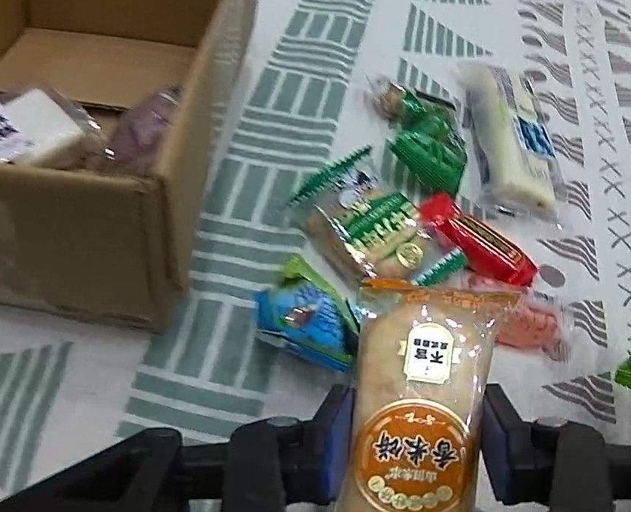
Q: Locate the long white packet and estimate the distance from the camera (metres). Format: JSON
A: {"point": [511, 137], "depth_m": 0.31}
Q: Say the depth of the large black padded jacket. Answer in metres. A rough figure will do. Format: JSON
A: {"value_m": null}
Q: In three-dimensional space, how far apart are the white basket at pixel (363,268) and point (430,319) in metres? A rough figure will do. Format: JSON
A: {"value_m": null}
Q: Distance of point (484,80) relative to point (458,328) in metres? A rough figure will do. Format: JSON
A: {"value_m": 0.26}
Q: Give a pixel on the orange rice-cracker packet, and its distance along the optical axis in metres. Format: JSON
A: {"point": [422, 357], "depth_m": 0.13}
Q: Does the open cardboard box at pixel (50,220) sit beyond the 0.3m mark from the camera? Format: JSON
A: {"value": false}
Q: Depth reading at point (487,204) in metres? A rough figure will do. Format: JSON
A: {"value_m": 0.30}
